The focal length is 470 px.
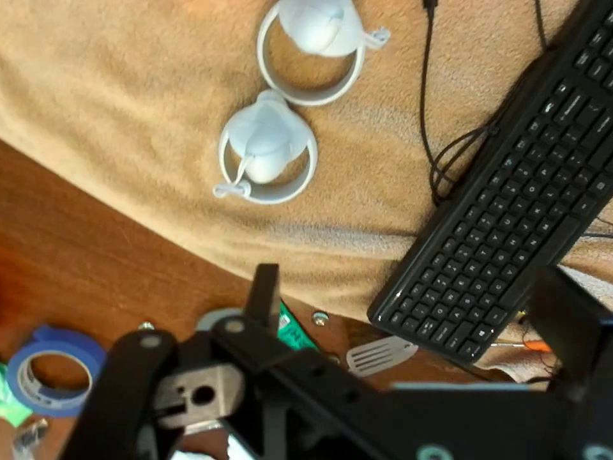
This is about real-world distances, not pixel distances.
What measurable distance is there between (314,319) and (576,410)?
0.47 m

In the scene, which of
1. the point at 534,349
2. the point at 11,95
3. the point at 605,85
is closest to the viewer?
the point at 605,85

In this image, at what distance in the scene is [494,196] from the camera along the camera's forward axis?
441 millimetres

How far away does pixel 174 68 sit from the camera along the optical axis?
1.401ft

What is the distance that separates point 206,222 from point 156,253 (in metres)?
0.07

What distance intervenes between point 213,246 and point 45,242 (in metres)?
0.18

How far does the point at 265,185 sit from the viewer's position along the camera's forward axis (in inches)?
18.42

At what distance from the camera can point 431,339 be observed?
49.4cm

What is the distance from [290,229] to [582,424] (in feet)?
1.36

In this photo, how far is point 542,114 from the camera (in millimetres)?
414

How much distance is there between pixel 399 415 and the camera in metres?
0.08

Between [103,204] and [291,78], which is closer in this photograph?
[291,78]

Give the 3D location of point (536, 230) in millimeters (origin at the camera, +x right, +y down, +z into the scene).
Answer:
(226, 1, 458)

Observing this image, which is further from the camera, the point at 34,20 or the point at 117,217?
the point at 117,217

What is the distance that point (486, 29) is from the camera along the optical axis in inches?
16.24

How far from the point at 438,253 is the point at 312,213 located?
132mm

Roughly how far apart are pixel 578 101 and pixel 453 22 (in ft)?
0.43

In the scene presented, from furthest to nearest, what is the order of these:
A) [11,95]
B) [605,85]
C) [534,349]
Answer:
[534,349] → [11,95] → [605,85]

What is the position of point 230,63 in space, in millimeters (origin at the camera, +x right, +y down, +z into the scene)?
(-68, -150, 425)

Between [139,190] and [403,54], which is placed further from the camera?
[139,190]

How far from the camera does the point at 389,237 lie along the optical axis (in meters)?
0.48

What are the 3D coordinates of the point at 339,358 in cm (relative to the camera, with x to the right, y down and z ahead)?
(3.9, 15.3, 55.7)

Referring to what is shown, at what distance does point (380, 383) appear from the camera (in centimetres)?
58.1
